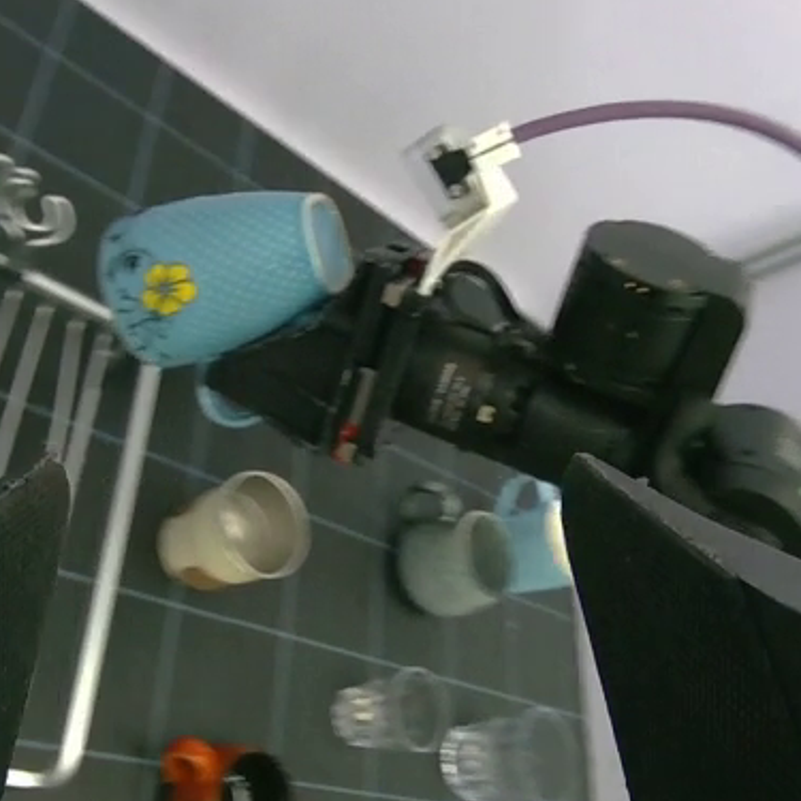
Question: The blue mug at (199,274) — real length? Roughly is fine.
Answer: ~12 cm

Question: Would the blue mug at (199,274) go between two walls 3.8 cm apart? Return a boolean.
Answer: false

